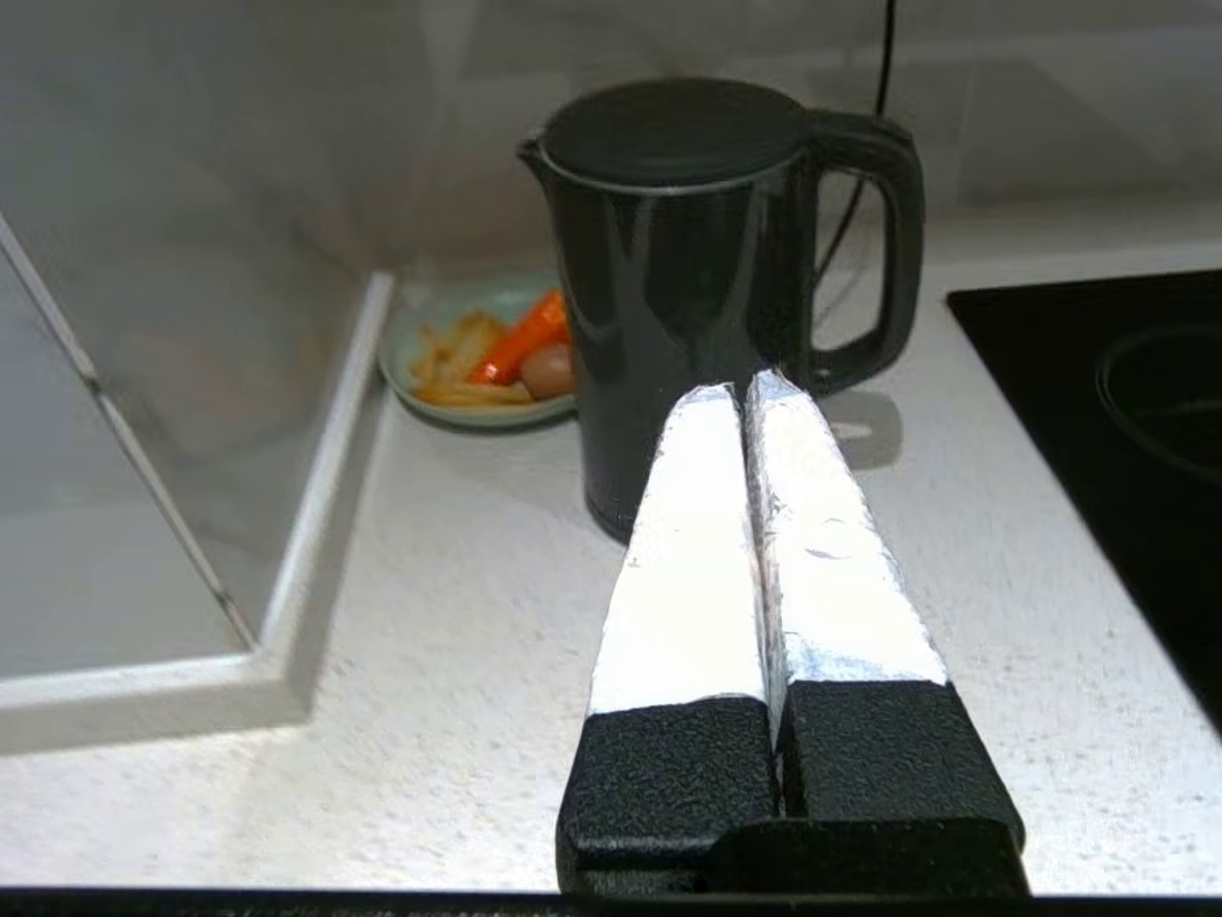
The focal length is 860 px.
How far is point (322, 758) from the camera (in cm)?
43.5
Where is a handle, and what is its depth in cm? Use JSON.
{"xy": [863, 146], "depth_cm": 40.0}
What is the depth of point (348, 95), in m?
0.644
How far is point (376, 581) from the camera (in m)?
0.520
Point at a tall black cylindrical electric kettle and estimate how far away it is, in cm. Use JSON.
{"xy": [677, 163], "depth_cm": 37.8}
